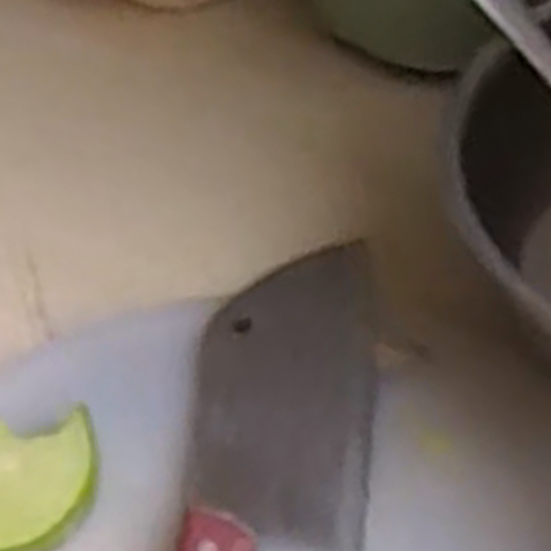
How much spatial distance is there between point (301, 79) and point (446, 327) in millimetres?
173

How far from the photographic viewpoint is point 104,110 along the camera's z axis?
0.711 meters

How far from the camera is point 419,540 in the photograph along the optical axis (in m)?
0.524

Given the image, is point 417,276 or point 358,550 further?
point 417,276

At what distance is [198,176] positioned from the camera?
67.0cm

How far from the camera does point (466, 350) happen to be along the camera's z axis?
0.580 meters

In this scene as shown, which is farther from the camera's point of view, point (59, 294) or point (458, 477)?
point (59, 294)

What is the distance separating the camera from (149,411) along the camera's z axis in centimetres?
56.6

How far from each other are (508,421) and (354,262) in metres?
0.108

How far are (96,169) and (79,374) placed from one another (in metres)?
0.145

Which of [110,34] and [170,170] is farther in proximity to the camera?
[110,34]

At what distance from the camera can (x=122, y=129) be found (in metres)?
0.700

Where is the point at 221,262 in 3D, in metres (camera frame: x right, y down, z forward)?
(-0.026, -0.006, 0.624)

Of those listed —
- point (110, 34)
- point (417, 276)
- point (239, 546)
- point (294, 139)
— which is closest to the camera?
point (239, 546)

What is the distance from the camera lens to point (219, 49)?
71.6cm

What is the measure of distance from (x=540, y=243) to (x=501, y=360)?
122 millimetres

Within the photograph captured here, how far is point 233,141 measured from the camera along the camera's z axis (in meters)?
0.675

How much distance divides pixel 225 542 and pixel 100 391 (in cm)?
9.7

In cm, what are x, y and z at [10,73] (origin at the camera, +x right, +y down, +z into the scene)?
(-15.2, -11.6, 73.6)

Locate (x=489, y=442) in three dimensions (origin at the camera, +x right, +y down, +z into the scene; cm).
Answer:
(9.2, 7.2, 55.3)

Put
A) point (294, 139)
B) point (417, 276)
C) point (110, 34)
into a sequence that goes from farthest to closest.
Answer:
1. point (110, 34)
2. point (294, 139)
3. point (417, 276)

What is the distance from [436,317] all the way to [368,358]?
0.037 meters

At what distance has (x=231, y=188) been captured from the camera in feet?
2.153
